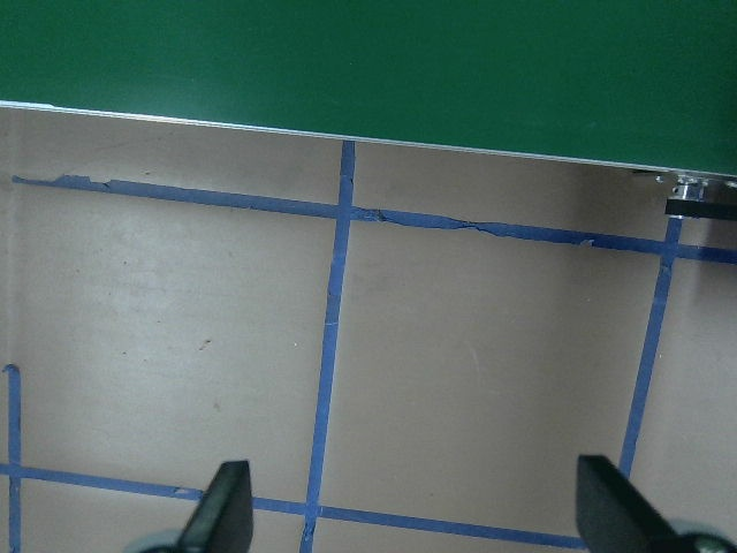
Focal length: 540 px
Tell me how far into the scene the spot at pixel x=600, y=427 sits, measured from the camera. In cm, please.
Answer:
Approx. 41.0 cm.
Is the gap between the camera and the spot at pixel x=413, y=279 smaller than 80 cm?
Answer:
Yes.
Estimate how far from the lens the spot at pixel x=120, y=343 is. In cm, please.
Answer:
Approx. 41.5 cm.
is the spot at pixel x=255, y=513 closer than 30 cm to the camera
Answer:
No.
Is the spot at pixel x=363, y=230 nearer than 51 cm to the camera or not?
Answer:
Yes.
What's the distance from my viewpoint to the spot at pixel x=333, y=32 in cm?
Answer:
Approx. 30.9 cm.
